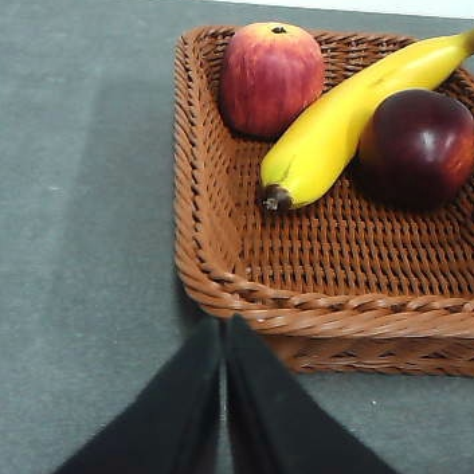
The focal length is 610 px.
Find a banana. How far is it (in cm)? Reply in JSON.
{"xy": [355, 109], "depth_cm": 37.0}
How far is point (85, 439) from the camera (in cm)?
22.9
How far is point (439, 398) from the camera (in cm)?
26.1
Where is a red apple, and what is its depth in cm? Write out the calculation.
Location: (270, 78)
Opposite edges: (219, 81), (322, 81)
Apparent size = 322 - 219 = 103 px
Real size: about 6.8 cm
Depth = focal length * real size / apparent size = 610 * 6.8 / 103 = 40.3 cm
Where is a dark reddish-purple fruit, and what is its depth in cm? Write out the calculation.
Location: (418, 145)
Opposite edges: (403, 208), (432, 91)
Apparent size = sqrt((432 - 403)^2 + (208 - 91)^2) = 121 px
Real size: about 6.8 cm
Depth = focal length * real size / apparent size = 610 * 6.8 / 121 = 34.3 cm
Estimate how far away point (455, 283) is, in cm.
31.0
